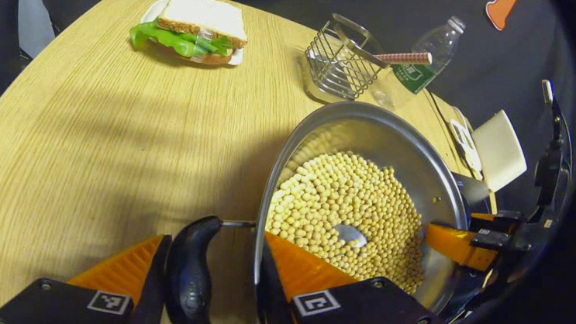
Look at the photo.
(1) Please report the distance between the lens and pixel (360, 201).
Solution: About 247 millimeters.
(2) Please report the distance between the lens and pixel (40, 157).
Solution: About 115 millimeters.
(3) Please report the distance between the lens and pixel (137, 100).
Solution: About 183 millimeters.
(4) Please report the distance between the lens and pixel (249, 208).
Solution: About 198 millimeters.
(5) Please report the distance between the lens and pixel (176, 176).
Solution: About 176 millimeters.
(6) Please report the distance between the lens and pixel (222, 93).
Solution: About 240 millimeters.
